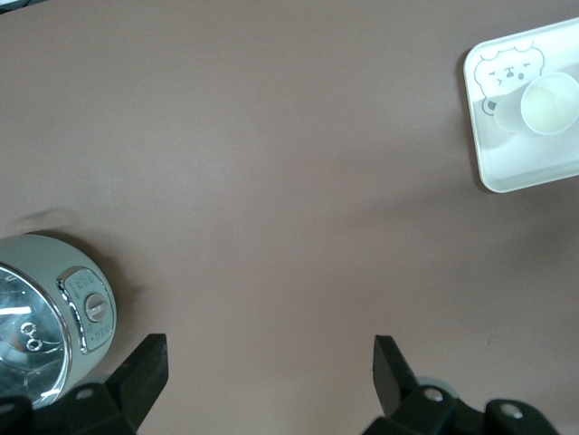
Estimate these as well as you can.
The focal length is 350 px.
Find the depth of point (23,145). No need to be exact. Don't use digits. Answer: Fifty-four centimetres
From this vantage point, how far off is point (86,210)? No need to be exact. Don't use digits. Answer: Fifty-six centimetres
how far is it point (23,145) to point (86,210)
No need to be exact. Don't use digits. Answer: Fourteen centimetres
